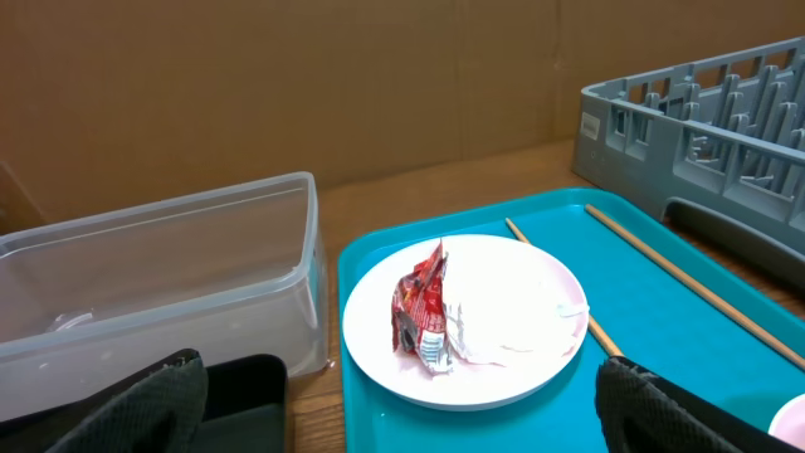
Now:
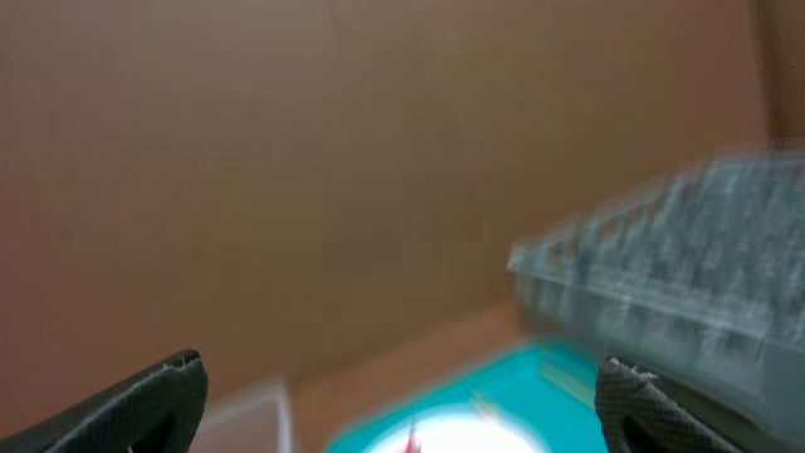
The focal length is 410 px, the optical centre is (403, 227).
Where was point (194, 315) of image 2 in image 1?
[227, 94]
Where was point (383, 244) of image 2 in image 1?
[440, 47]
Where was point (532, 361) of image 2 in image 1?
[584, 198]
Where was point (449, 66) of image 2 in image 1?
out of view
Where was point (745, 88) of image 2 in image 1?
out of view
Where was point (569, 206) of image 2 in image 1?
[670, 41]
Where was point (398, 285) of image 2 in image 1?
[448, 99]
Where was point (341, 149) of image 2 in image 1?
out of view
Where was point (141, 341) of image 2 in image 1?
[173, 113]
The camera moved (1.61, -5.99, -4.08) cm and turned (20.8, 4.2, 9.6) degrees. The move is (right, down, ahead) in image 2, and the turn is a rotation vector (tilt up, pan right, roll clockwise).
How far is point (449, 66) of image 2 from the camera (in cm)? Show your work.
In image 1: out of view, so can't triangulate
Depth by eye ≈ 62.3 cm
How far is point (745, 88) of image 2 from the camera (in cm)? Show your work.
In image 1: out of view, so can't triangulate
Depth by eye ≈ 77.4 cm
